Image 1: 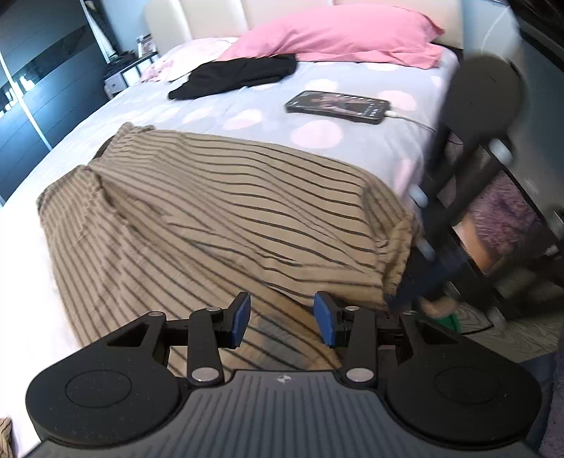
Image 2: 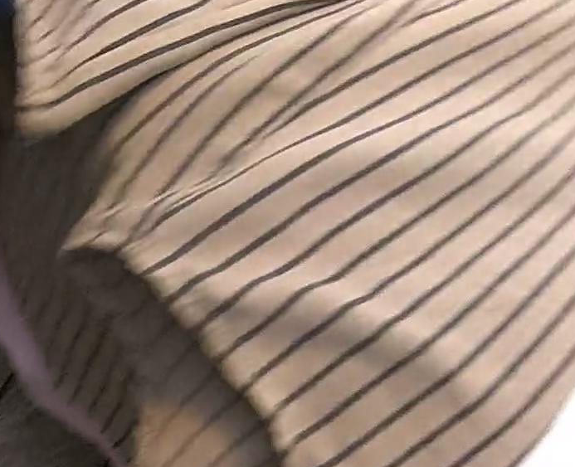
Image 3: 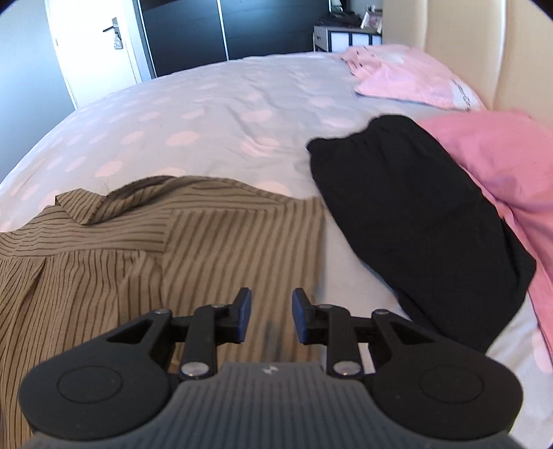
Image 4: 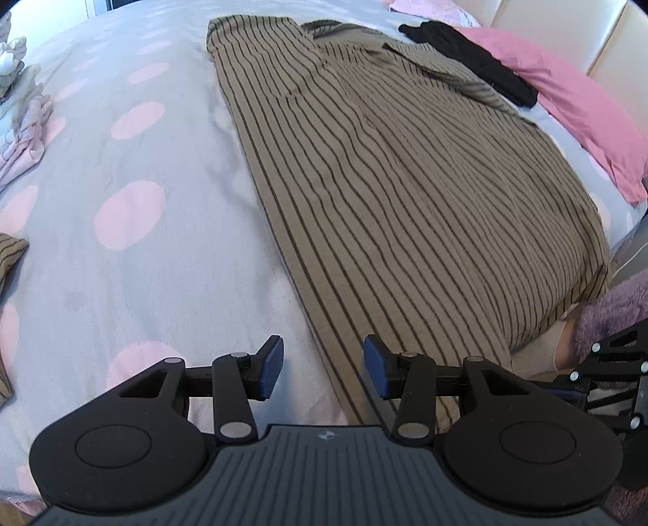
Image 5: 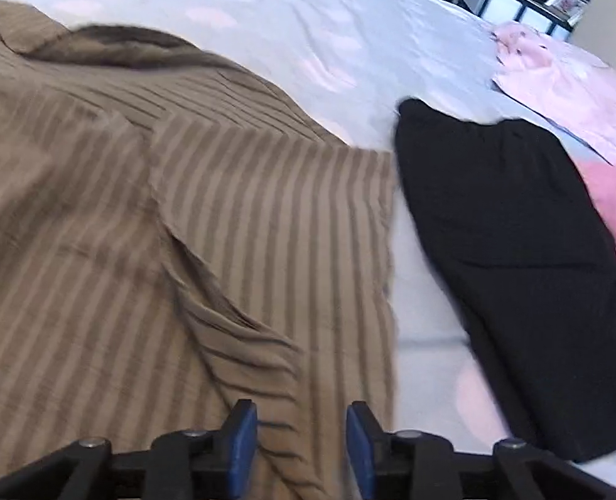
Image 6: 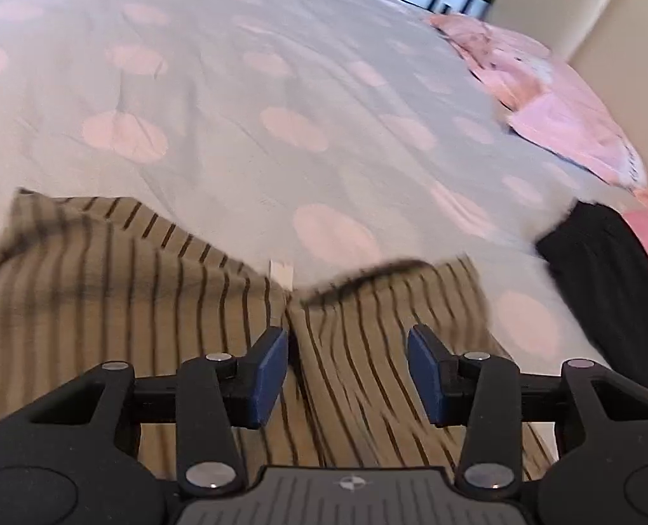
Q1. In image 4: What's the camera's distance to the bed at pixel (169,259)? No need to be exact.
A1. The bed at pixel (169,259) sits about 199 mm away.

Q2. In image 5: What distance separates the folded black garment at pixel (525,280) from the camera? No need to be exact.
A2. About 305 mm from the camera.

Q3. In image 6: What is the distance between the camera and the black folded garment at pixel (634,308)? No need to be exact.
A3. The depth is 440 mm.

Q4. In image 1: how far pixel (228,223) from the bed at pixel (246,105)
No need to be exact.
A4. Somewhere around 316 mm.

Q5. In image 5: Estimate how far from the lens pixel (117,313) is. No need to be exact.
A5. Close to 199 mm.

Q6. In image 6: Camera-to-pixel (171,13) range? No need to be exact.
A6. Depth: 562 mm.

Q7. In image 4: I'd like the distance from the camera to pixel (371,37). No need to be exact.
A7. Roughly 452 mm from the viewpoint.

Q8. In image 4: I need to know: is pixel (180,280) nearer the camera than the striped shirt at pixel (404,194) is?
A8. yes

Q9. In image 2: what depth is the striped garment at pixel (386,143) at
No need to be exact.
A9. Somewhere near 203 mm.

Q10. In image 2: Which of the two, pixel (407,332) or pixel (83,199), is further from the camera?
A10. The farther one is pixel (83,199).

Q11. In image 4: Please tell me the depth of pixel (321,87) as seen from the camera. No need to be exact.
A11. Roughly 312 mm from the viewpoint.

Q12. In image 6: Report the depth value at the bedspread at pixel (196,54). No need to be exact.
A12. I'd estimate 500 mm.

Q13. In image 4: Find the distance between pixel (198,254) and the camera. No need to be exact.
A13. 204 mm, roughly.

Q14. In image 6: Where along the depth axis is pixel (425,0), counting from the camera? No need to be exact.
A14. Around 1381 mm.

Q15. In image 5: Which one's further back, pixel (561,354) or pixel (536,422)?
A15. Pixel (561,354) is the more distant one.

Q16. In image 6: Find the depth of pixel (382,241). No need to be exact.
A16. I'd estimate 382 mm.

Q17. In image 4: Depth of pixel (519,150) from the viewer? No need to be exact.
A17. It's 327 mm away.

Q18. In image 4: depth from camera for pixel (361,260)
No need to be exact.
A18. About 210 mm from the camera.

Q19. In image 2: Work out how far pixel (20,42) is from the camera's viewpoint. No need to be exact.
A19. 206 mm from the camera.

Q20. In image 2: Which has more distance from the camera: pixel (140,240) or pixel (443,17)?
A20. Pixel (443,17) is further away.

